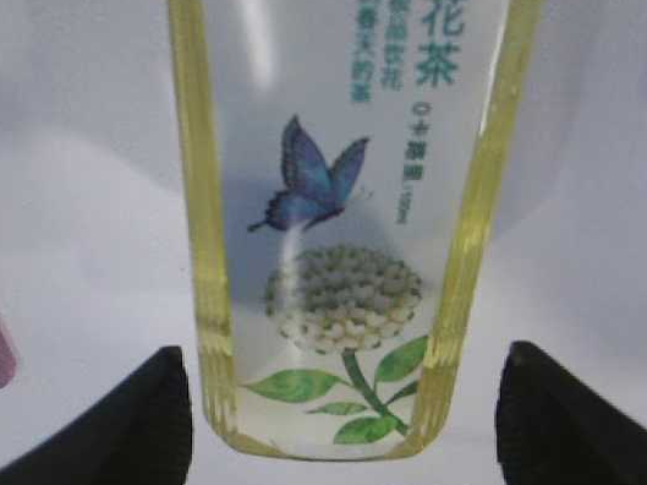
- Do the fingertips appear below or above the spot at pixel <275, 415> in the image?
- above
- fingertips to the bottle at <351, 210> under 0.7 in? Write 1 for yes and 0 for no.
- 0
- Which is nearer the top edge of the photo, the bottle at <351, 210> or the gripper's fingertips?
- the bottle at <351, 210>
